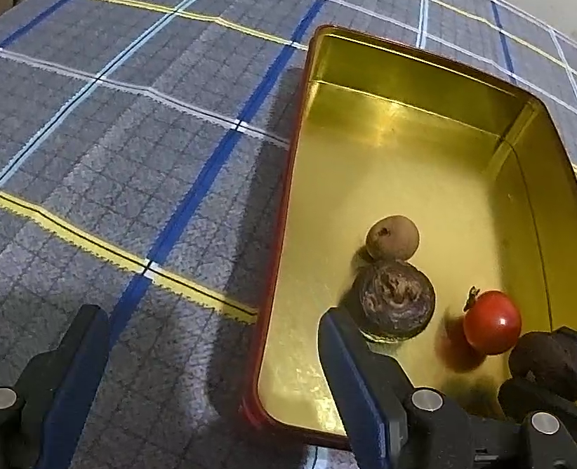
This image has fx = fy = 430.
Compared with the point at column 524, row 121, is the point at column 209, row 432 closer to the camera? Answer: Yes.
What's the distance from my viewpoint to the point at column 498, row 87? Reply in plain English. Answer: That's 10.5 inches.
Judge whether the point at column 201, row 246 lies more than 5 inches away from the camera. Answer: Yes.
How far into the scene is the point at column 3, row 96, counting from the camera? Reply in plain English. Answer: Approximately 9.1 inches.
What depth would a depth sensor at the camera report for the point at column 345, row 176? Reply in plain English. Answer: It's 9.8 inches away.
